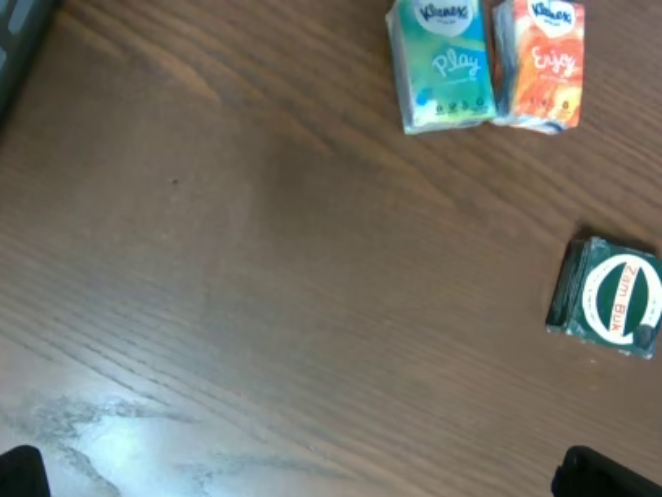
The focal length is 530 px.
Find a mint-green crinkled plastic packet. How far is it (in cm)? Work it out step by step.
Position in the image: (442, 65)
Edges: (395, 68), (488, 55)
Size in the image = sqrt((488 - 395)^2 + (68 - 55)^2) = 94 px
True size ≈ 5.3 cm
Depth = focal length * true size / size in the image = 530 * 5.3 / 94 = 29.9 cm
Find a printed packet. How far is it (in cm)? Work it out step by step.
Position in the image: (539, 25)
Edges: (500, 67), (583, 67)
Size in the image = 583 - 500 = 83 px
True size ≈ 5.1 cm
Depth = focal length * true size / size in the image = 530 * 5.1 / 83 = 32.6 cm
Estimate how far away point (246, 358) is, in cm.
32.4
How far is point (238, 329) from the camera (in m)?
0.322
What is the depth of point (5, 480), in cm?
8.3
